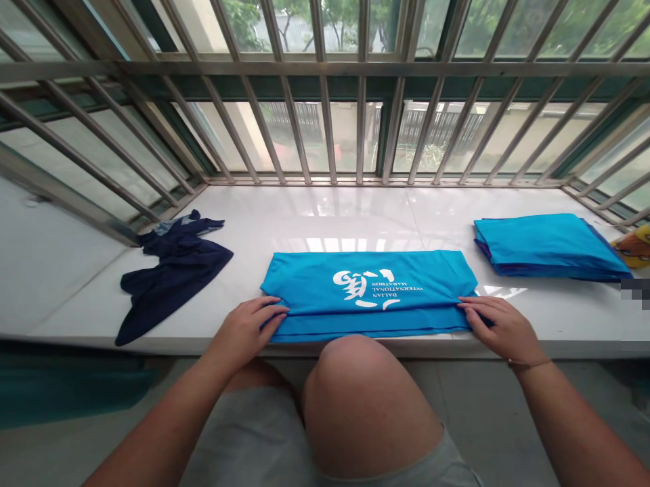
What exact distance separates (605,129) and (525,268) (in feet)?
2.332

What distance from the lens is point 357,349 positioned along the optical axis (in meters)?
0.328

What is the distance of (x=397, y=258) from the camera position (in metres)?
0.520

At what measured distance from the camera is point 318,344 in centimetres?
41.2

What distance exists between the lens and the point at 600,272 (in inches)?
14.76

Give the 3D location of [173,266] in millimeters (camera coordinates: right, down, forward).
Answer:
(-353, 69, 568)

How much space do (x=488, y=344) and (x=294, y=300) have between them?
38.1 centimetres

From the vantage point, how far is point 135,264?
63.0 centimetres

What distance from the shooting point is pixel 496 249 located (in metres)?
0.439

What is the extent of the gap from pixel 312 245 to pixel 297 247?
0.107 meters

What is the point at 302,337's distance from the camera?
0.421m

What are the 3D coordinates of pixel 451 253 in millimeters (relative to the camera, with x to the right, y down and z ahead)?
(331, 36, 506)

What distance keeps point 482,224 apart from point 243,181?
0.874m

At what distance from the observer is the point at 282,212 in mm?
1015

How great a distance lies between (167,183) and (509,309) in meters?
1.058

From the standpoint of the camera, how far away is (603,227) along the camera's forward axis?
1.781ft

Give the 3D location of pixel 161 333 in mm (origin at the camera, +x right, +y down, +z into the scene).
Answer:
(-316, 235, 481)

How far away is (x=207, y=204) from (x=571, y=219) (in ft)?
4.065

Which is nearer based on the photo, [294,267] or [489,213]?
[294,267]

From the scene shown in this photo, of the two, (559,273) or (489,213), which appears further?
(489,213)
